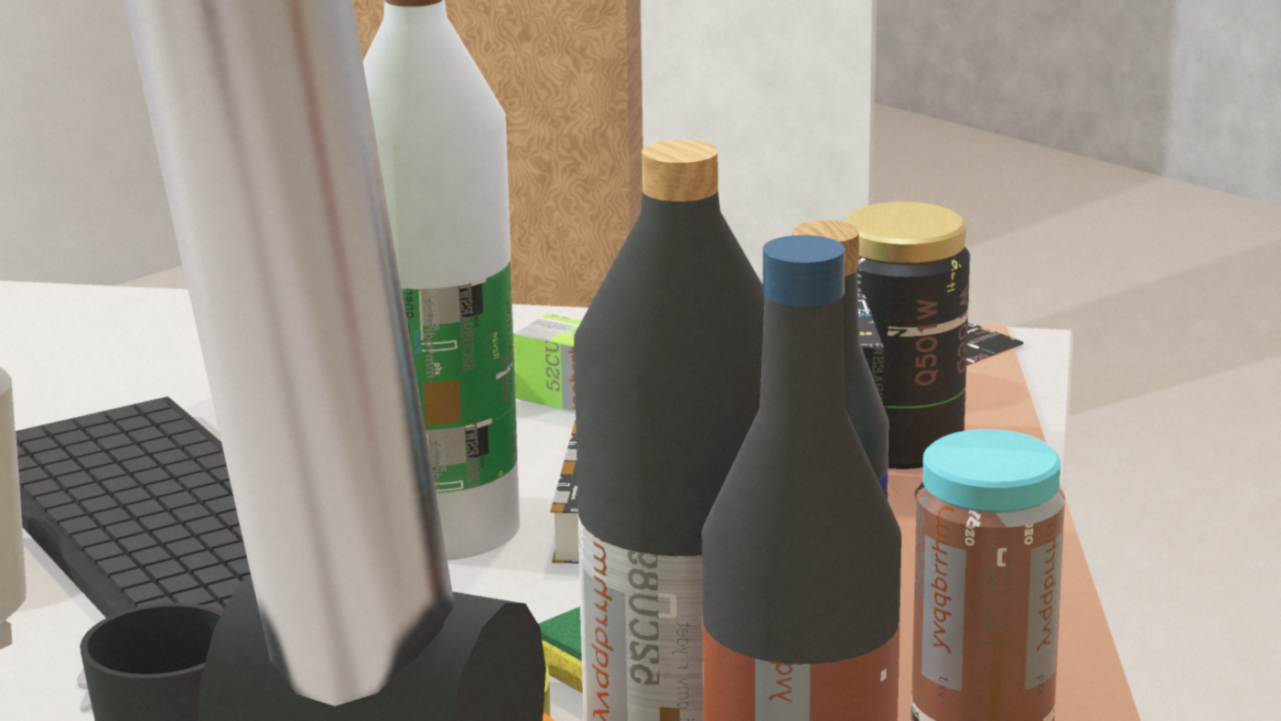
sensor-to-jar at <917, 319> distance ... 1.5 m
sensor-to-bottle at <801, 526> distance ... 1.0 m
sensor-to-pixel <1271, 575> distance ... 3.2 m
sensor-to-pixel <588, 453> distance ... 1.1 m
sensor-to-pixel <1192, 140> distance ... 4.5 m
